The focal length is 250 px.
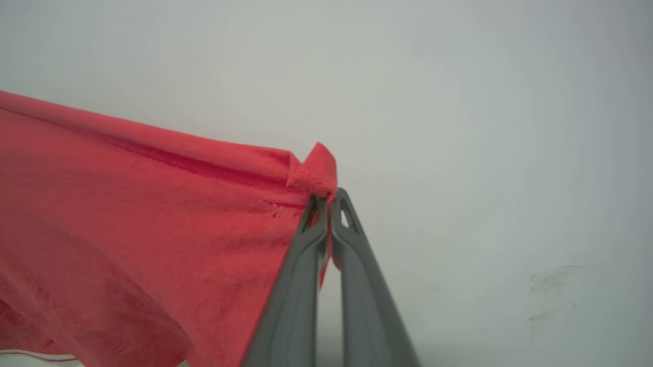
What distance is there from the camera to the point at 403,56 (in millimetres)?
309

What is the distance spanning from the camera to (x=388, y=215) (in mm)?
384

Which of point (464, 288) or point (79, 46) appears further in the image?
point (464, 288)

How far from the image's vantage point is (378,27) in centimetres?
30.4

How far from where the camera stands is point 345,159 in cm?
35.5

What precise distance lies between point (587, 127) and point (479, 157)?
16.2 centimetres

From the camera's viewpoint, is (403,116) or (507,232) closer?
(403,116)

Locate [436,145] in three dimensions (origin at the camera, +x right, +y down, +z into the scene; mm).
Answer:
(155, -50, 345)

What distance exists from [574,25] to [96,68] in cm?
63.3

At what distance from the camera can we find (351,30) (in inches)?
11.94

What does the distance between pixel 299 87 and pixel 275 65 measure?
40mm

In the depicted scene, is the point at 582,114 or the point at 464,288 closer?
the point at 582,114

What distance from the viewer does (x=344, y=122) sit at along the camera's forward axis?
13.26 inches

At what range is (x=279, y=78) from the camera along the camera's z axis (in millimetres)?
320

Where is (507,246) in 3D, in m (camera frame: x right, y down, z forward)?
(0.298, 0.108, 0.400)

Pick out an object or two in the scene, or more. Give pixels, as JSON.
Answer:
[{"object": "garment", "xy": [153, 230]}]

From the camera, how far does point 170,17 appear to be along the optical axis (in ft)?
0.976

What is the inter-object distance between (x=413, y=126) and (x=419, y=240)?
182 mm
